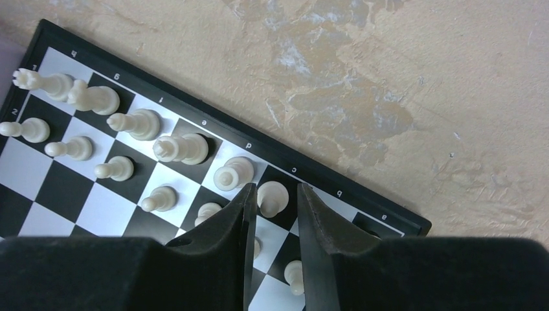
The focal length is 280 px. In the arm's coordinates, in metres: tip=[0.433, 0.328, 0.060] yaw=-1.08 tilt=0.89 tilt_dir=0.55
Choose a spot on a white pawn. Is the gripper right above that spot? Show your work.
White pawn: at (33, 129)
Spot straight below the gripper: (279, 184)
Offset right in the picture: about -0.153 m
Offset up in the picture: about 0.034 m
Picture right, in the arm's axes = (cos(yaw), sin(yaw)) = (cos(-1.08), sin(-1.08)) = (0.471, -0.882)
Picture up, in the arm's axes = (-sin(yaw), cos(yaw)) = (0.882, 0.471)
Move = offset right * picture right + offset up * picture up = -0.153 * (0.471, -0.882) + 0.034 * (0.882, 0.471) = (-0.042, 0.151) m
Target = tip + move = (0.433, 0.328) + (-0.042, 0.151) = (0.391, 0.479) m
Distance to move = sqrt((-0.042)^2 + 0.151^2) = 0.157 m
Lined up (within 0.02 m)? 0.157 >= 0.02, so no
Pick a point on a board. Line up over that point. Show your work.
Board: at (57, 202)
Spot straight below the gripper: (279, 184)
Offset right in the picture: about -0.146 m
Offset up in the picture: about -0.013 m
Picture right, in the arm's axes = (cos(yaw), sin(yaw)) = (cos(-1.08), sin(-1.08)) = (0.471, -0.882)
Picture up, in the arm's axes = (-sin(yaw), cos(yaw)) = (0.882, 0.471)
Move = offset right * picture right + offset up * picture up = -0.146 * (0.471, -0.882) + (-0.013) * (0.882, 0.471) = (-0.080, 0.123) m
Target = tip + move = (0.433, 0.328) + (-0.080, 0.123) = (0.353, 0.451) m
Distance to move = sqrt((-0.080)^2 + 0.123^2) = 0.147 m
Lined up before the move (within 0.02 m)? 0.147 >= 0.02, so no
